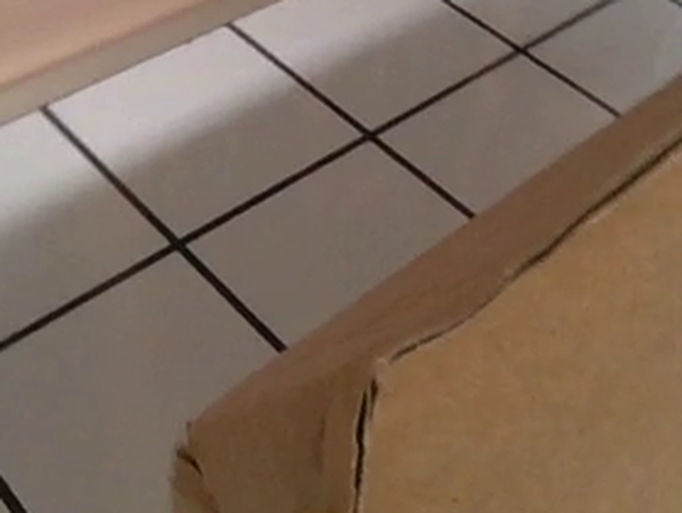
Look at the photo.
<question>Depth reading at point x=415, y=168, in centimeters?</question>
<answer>around 40.2 cm</answer>
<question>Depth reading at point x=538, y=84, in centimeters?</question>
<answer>around 44.5 cm</answer>
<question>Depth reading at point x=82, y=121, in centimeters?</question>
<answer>around 40.4 cm</answer>
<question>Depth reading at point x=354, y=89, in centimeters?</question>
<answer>around 43.2 cm</answer>
